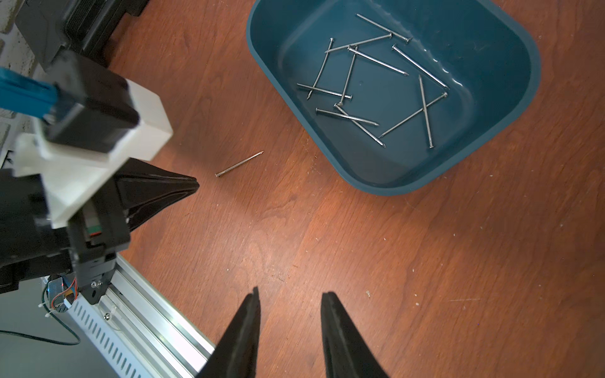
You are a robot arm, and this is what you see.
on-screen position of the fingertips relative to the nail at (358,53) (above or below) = Below.
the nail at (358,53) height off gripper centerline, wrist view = 10.7 centimetres up.
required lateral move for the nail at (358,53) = Right.
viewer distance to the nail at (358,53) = 24.8 centimetres.
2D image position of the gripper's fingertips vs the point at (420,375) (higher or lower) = Higher.
